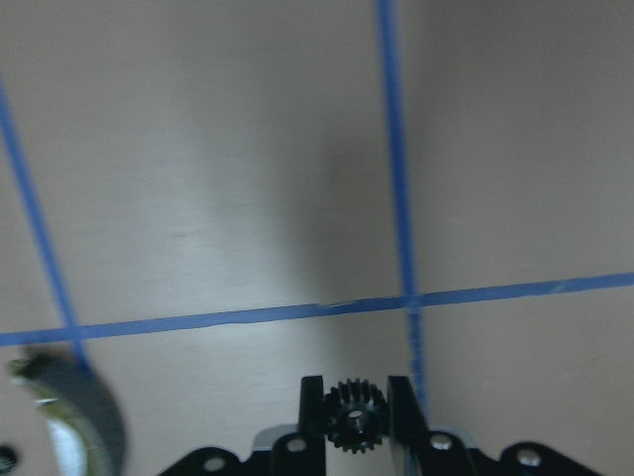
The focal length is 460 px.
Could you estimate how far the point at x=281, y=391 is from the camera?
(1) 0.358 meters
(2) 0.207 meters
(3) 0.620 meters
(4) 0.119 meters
(1)
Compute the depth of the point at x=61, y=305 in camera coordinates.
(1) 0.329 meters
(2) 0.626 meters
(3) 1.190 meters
(1)
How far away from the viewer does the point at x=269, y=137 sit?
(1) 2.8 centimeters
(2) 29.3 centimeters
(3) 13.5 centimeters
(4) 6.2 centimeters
(2)
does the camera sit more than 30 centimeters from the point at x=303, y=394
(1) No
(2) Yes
(1)
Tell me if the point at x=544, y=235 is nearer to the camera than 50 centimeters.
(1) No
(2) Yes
(2)
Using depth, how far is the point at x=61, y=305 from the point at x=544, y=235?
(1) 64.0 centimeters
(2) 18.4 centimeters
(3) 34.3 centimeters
(3)
